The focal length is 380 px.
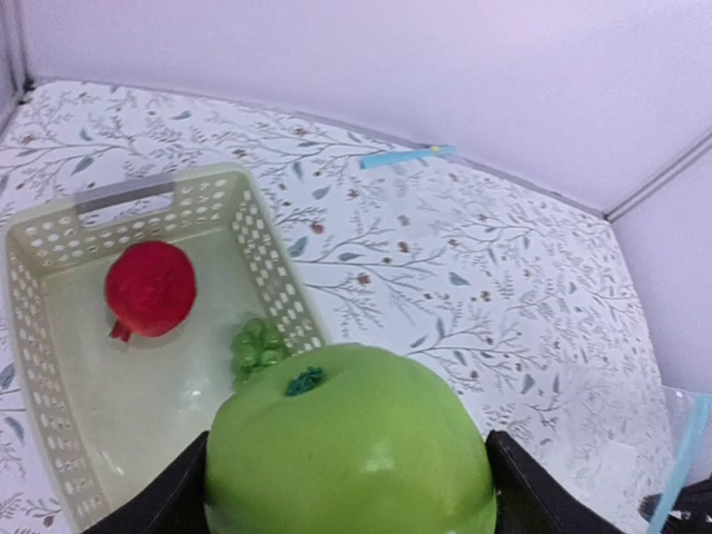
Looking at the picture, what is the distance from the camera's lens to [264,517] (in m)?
0.062

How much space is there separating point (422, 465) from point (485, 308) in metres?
0.415

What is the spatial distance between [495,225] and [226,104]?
418 millimetres

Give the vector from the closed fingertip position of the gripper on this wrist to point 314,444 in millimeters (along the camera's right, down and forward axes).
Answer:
(-8, -17, -28)

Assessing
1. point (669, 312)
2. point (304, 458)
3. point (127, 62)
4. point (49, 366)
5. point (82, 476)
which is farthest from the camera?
point (669, 312)

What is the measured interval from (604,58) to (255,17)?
49.5 centimetres

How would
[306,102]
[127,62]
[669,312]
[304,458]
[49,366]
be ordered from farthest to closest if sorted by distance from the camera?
[669,312], [306,102], [127,62], [49,366], [304,458]

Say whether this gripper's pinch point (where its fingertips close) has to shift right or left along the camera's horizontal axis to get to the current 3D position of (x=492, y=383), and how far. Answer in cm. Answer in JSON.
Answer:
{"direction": "right", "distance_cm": 16.1}

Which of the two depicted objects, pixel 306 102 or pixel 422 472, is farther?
pixel 306 102

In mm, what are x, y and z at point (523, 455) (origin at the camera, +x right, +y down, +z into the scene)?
(41, 46, 76)

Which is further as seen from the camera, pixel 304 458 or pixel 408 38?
pixel 408 38

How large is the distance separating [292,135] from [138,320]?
308 millimetres

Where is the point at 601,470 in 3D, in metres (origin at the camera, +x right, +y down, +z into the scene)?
(0.356, 0.298, 0.407)

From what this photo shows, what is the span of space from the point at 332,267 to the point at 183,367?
17.9cm

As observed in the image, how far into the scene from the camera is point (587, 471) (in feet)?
1.303

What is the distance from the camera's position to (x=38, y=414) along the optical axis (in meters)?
0.163

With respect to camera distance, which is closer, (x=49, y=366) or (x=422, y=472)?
(x=422, y=472)

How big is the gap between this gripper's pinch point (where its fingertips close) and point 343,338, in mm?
265

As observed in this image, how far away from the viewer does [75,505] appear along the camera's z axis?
0.498 feet

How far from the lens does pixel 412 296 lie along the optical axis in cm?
41.5

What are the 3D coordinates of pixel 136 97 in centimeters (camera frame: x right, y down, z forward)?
(-27.0, -20.6, 39.2)

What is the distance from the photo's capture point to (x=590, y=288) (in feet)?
1.914

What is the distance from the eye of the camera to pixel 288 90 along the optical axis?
469mm

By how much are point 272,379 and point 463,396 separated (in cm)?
34.2

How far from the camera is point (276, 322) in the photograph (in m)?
0.321

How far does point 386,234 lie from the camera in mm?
443

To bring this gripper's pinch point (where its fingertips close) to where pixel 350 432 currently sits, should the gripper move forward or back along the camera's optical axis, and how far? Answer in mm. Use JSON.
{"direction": "back", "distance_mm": 27}
